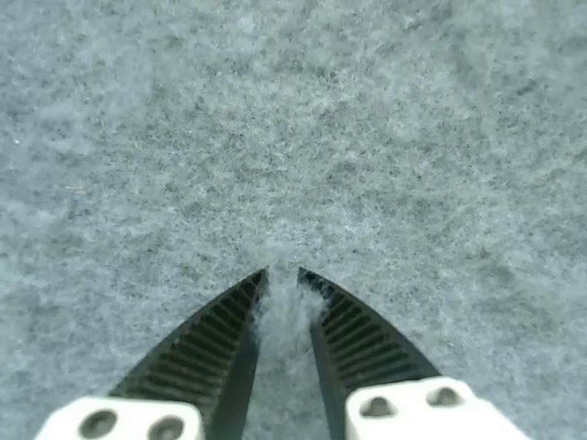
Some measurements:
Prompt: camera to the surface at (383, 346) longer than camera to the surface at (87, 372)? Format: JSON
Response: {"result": false}

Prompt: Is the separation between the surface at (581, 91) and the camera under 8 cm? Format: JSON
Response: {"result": false}

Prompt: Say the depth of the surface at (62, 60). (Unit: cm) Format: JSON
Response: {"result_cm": 14.3}

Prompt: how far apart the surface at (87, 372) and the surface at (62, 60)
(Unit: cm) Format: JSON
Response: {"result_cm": 10.5}

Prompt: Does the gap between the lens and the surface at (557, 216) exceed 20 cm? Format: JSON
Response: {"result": false}

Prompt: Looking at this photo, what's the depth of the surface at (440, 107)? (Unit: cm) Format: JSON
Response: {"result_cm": 13.6}

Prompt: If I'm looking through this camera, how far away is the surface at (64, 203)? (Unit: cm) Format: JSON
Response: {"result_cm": 14.0}

